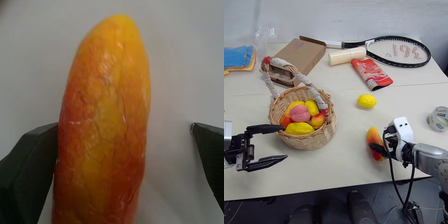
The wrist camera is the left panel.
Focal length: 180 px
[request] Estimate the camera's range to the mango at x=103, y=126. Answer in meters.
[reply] 0.067
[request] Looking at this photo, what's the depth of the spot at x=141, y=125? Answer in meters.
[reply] 0.074
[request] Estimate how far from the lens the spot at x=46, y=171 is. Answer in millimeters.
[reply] 72
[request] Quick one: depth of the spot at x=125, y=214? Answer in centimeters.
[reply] 7.3
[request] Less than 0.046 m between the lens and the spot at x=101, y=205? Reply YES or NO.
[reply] NO
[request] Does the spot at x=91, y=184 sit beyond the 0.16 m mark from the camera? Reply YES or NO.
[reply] NO
